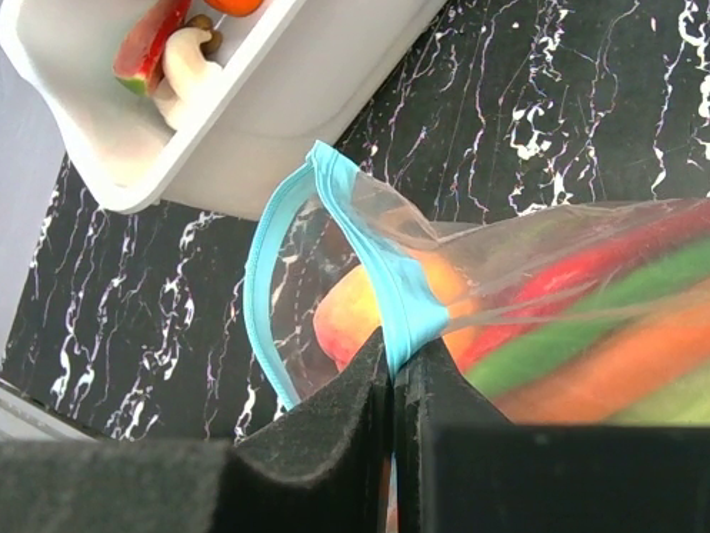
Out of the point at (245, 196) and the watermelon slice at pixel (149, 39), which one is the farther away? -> The watermelon slice at pixel (149, 39).
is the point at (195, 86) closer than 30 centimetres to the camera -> Nope.
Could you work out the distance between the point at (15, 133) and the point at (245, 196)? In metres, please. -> Roughly 0.438 metres.
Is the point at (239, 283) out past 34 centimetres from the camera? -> Yep.
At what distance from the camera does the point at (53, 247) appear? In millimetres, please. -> Roughly 744 millimetres.
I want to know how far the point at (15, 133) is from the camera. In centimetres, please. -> Roughly 77.0 centimetres.
